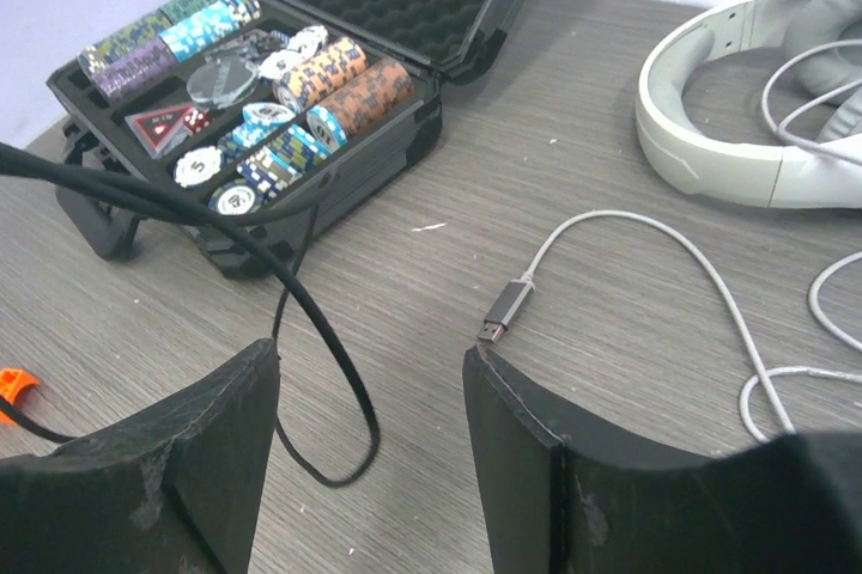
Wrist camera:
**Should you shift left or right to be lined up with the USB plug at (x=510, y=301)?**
With respect to the fingers, the USB plug at (x=510, y=301) is located on the right.

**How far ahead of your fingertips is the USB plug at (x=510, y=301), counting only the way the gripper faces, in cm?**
Projected onto the approach axis, the distance from the fingertips to the USB plug at (x=510, y=301) comes to 11.5 centimetres.

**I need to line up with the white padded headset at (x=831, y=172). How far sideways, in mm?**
Relative to the jaws, the side-to-side position of the white padded headset at (x=831, y=172) is 243 millimetres to the right.

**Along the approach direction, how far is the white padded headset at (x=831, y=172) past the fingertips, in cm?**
The forward offset of the white padded headset at (x=831, y=172) from the gripper's fingertips along the gripper's axis is 14.0 centimetres.

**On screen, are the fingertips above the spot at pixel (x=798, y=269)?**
No.

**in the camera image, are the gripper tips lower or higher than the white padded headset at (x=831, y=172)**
In the camera image, the gripper tips appear lower than the white padded headset at (x=831, y=172).

